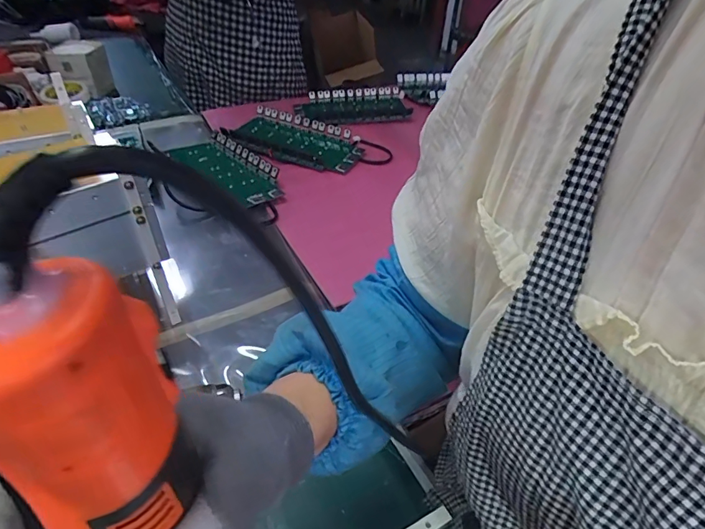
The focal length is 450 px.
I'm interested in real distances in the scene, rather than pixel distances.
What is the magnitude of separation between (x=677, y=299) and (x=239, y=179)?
784 mm

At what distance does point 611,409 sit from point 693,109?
0.12 meters

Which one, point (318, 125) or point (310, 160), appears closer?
point (310, 160)

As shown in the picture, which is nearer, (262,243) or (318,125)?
(262,243)

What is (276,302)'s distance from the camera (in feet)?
2.04

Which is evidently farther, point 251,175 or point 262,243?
point 251,175

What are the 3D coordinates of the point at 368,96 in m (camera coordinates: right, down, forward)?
(0.045, -0.467, 1.249)

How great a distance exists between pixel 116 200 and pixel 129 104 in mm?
811

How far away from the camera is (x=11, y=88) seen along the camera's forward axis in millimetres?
1075

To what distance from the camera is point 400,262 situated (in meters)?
0.34

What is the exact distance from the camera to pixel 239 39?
1.17 m

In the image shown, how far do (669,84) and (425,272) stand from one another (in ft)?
0.58

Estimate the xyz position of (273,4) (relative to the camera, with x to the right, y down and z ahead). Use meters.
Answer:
(-0.210, -0.688, 1.187)

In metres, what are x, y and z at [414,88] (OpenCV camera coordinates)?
(0.187, -0.531, 1.350)

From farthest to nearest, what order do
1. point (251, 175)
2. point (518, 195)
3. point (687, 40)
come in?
point (251, 175) > point (518, 195) > point (687, 40)

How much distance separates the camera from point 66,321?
0.10 m

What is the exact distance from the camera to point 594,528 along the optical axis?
18.7 centimetres

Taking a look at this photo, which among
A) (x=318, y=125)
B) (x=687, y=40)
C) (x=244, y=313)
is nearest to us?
(x=687, y=40)

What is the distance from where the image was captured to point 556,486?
0.20 meters

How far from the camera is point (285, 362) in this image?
295 millimetres

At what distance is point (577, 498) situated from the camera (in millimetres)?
192

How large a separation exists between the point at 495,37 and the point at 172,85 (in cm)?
124.9

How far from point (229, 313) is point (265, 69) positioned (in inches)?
33.31
